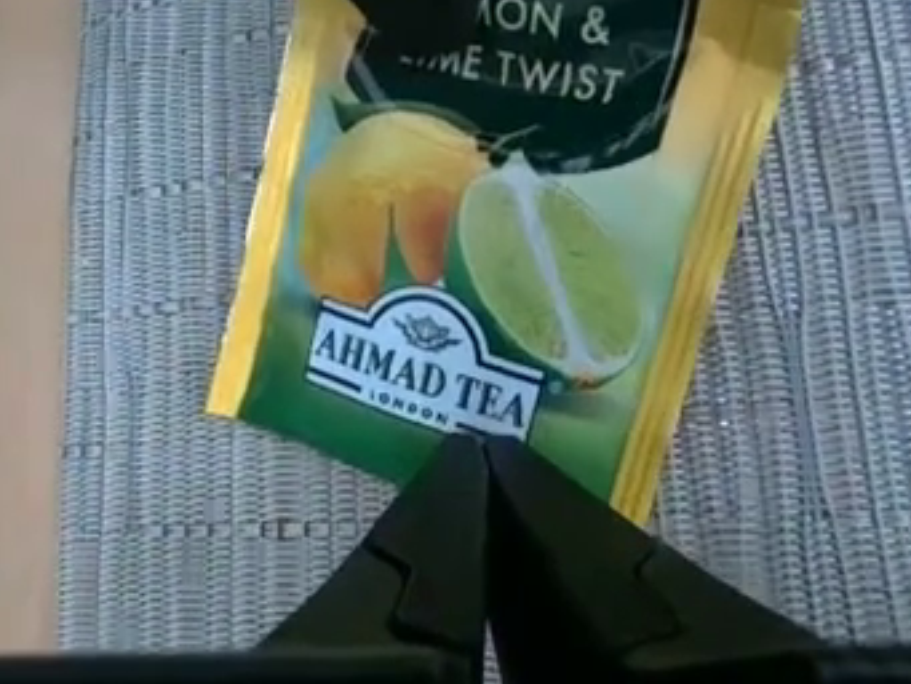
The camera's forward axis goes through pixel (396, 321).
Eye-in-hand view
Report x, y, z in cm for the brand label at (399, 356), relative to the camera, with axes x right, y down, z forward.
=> (-0.1, 0.5, 11.1)
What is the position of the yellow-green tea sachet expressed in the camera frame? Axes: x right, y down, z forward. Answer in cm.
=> (1.2, -1.7, 10.7)
